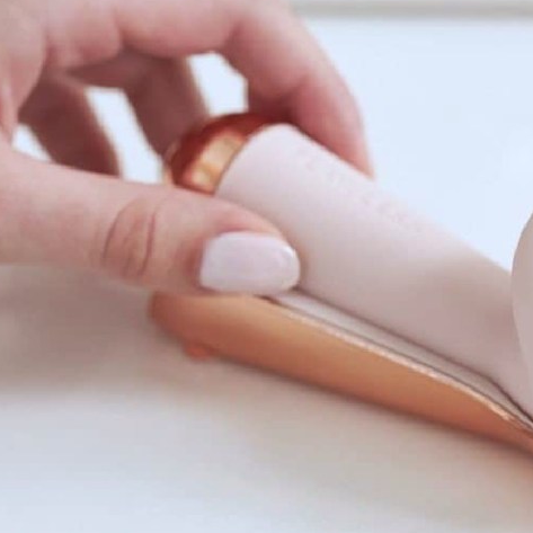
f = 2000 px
Going straight from the rose gold charging stand seen at (405, 391) to the silicone cleansing brush seen at (522, 346) covers 0.04 meters.
The distance from the camera to the silicone cleansing brush seen at (522, 346) is 0.37 meters.
